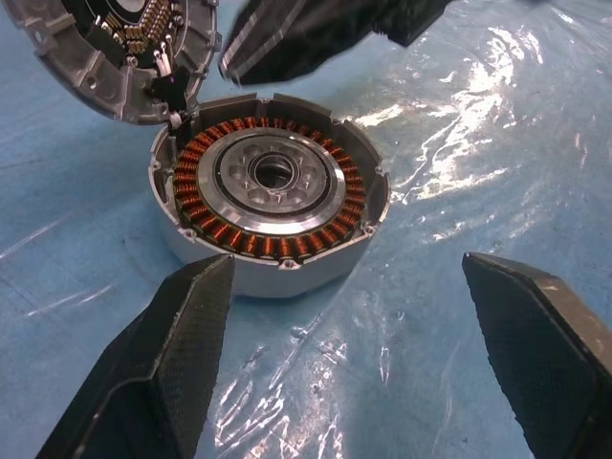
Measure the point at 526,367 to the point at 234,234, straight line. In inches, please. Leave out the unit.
3.7
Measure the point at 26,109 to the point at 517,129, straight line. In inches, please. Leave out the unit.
11.8
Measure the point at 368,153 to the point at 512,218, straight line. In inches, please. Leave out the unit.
3.9
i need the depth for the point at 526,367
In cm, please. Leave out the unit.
7.2
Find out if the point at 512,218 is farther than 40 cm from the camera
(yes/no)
no
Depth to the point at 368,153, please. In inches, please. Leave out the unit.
6.4
